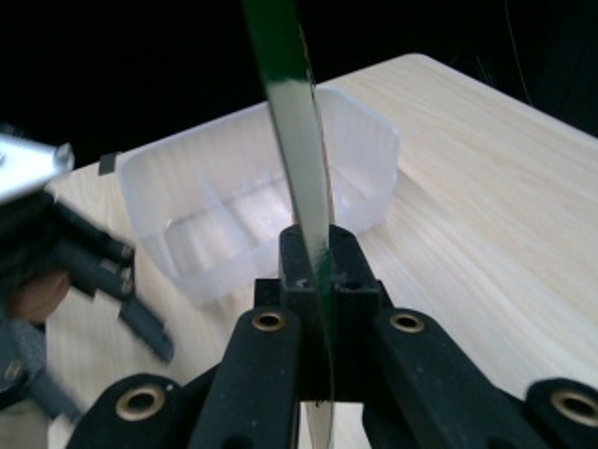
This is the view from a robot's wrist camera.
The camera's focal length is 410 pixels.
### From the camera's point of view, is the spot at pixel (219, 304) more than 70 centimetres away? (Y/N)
N.

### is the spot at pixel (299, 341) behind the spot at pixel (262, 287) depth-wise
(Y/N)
N.

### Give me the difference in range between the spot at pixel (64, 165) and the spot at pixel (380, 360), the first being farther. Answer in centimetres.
About 11.7 centimetres.

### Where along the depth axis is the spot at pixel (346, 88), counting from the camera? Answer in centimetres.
About 61.9 centimetres.

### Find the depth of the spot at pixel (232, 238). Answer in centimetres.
About 41.7 centimetres.

